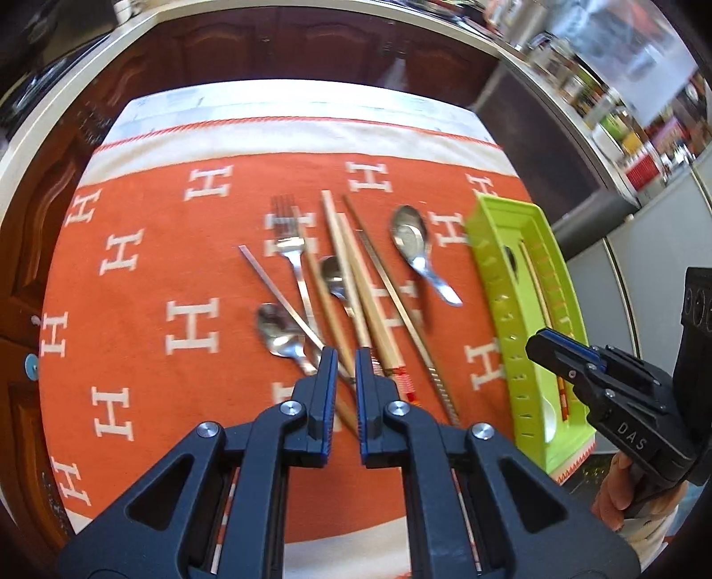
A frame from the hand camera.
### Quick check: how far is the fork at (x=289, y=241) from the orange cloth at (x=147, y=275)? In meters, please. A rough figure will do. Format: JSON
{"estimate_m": 0.14}

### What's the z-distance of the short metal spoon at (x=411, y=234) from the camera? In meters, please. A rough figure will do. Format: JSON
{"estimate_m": 0.26}

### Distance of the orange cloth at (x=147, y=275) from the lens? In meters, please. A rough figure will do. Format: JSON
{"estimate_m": 0.20}

